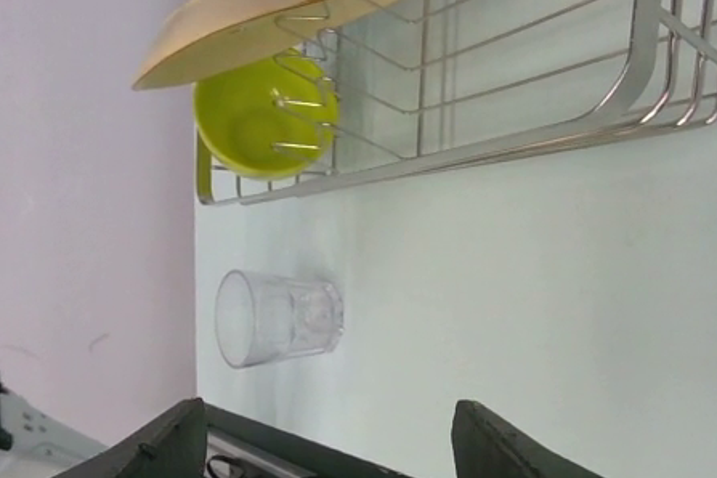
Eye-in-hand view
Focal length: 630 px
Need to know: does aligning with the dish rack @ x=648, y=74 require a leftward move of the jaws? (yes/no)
No
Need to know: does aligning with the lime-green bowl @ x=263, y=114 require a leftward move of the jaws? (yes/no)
Yes
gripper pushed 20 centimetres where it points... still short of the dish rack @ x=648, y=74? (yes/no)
No
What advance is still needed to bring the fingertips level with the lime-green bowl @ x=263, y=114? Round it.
Roughly 37 centimetres ahead of the tips.
